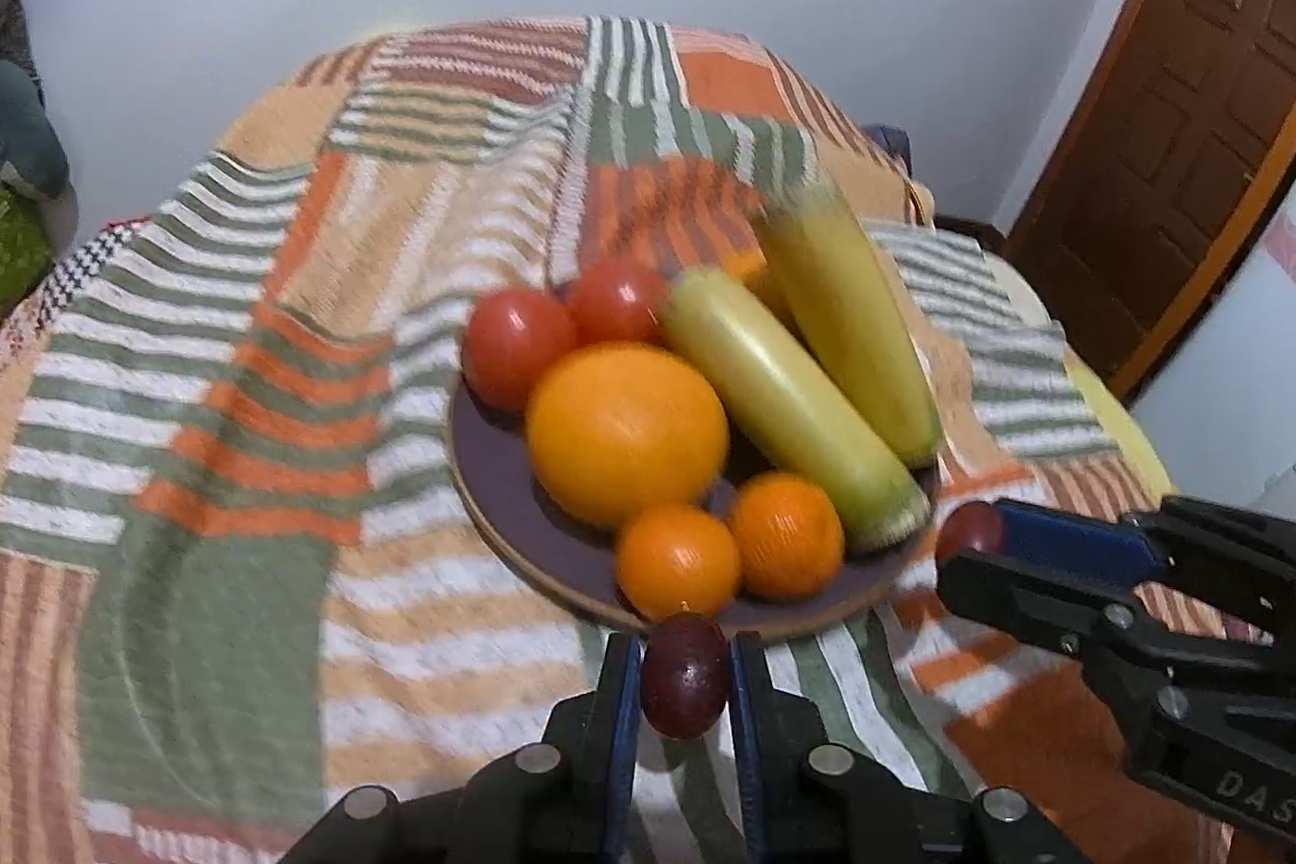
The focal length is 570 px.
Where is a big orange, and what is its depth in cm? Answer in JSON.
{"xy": [627, 432], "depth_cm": 15.8}
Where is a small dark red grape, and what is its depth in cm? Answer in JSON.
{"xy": [684, 675], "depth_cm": 11.0}
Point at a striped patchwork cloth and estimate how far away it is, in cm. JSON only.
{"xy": [224, 595], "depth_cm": 13.7}
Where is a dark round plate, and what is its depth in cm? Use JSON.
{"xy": [559, 554], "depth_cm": 16.6}
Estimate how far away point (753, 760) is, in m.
0.081
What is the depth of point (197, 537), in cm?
14.3
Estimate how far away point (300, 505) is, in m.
0.171
